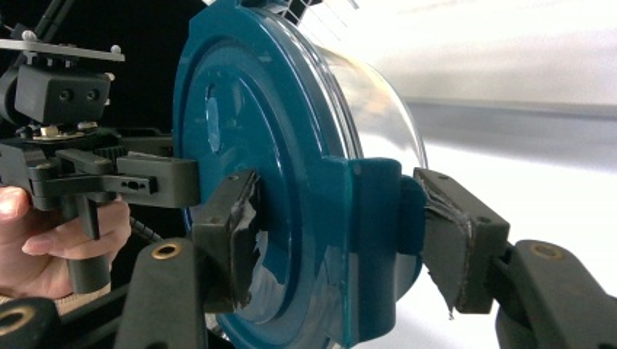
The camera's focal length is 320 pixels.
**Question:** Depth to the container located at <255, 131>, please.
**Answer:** 0.102 meters

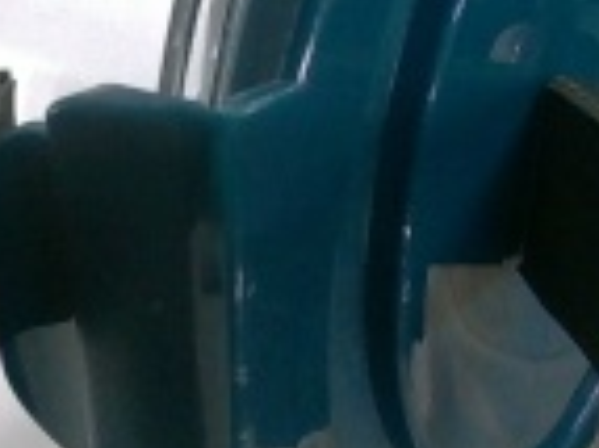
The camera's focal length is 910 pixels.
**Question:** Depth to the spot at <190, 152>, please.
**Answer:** 0.076 meters

